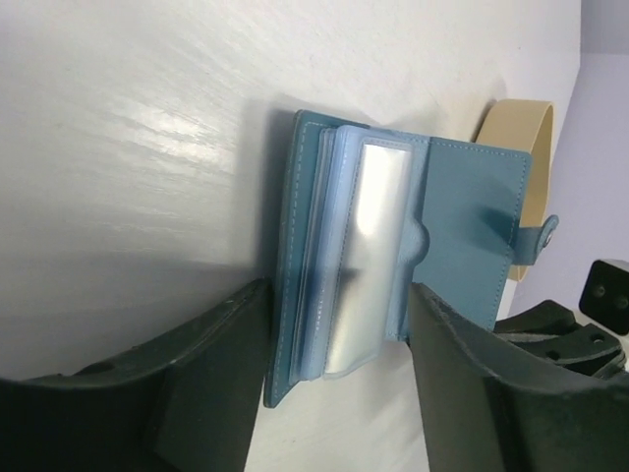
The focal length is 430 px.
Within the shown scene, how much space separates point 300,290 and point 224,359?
54 millimetres

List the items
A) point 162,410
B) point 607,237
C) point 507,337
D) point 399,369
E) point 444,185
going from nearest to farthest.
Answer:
1. point 162,410
2. point 444,185
3. point 507,337
4. point 399,369
5. point 607,237

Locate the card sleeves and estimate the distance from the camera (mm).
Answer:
(370, 247), 170 mm

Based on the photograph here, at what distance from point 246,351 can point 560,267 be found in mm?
733

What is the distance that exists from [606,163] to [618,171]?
0.02m

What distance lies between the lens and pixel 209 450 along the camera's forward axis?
0.303ft

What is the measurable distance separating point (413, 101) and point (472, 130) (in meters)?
0.11

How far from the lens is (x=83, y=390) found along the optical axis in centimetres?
5.2

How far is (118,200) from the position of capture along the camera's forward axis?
4.15 inches

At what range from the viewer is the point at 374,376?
0.27 meters

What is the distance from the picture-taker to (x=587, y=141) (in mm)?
700

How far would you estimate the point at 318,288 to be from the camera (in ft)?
0.50

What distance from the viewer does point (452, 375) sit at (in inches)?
3.20

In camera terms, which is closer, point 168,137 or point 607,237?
point 168,137

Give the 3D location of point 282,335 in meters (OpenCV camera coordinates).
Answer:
(-0.011, 0.035, 0.149)

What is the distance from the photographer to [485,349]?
8.3 centimetres

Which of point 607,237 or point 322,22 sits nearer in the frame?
point 322,22

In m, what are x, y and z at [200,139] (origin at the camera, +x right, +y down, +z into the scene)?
(-0.031, -0.026, 0.119)
